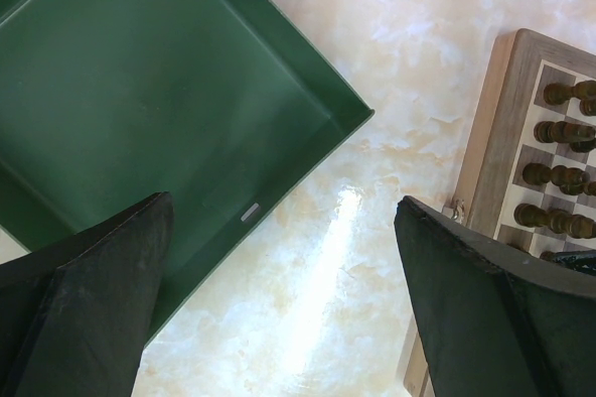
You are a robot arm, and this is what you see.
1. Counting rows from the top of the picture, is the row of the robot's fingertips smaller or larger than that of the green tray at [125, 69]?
Larger.
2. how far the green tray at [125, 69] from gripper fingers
165 millimetres.
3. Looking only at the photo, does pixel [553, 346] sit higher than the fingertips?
No.
